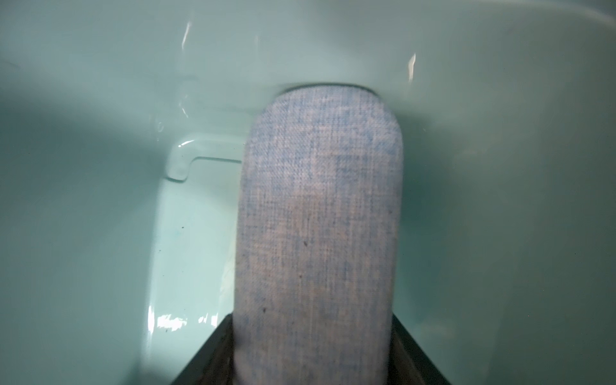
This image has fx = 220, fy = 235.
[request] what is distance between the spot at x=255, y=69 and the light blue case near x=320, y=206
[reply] Around 0.047 m
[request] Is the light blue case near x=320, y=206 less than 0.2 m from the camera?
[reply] Yes
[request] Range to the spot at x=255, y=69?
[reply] Around 0.071 m
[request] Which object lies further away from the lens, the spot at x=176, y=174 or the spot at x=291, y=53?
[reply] The spot at x=176, y=174
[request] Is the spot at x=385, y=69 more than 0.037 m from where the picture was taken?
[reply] Yes
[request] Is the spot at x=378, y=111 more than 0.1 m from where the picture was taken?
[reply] No
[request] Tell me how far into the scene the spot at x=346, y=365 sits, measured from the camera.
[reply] Around 0.070 m
